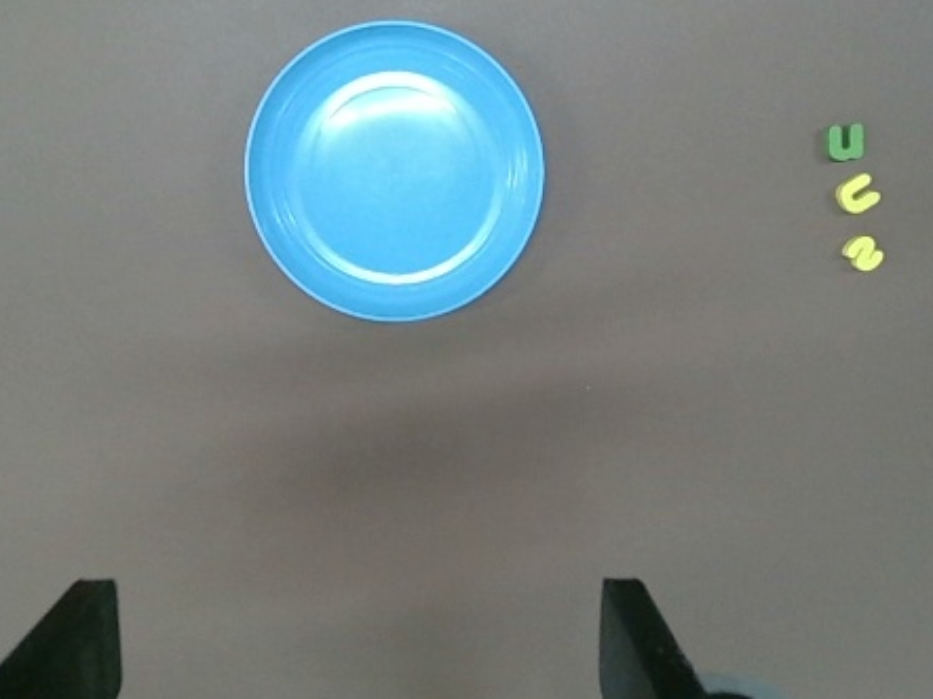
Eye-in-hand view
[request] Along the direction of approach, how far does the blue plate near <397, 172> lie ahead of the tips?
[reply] 40.3 centimetres.
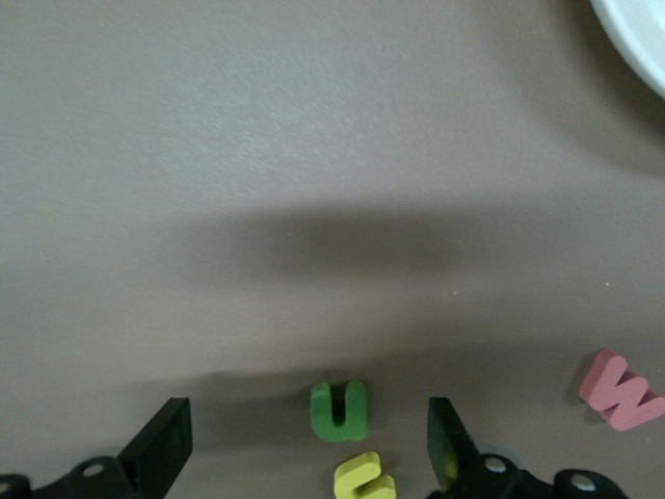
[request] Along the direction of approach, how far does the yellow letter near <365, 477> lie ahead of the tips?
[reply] 0.8 centimetres.
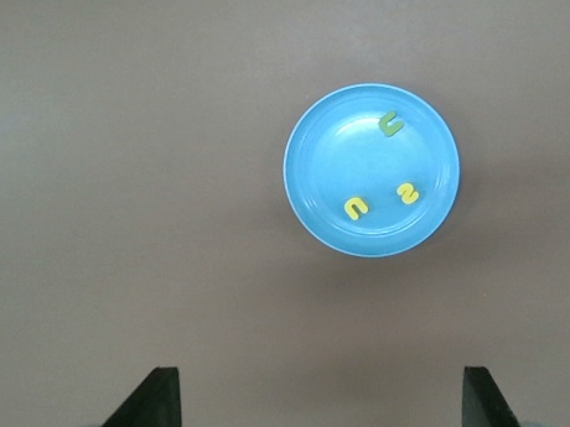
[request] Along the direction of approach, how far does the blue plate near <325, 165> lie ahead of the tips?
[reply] 40.0 centimetres.
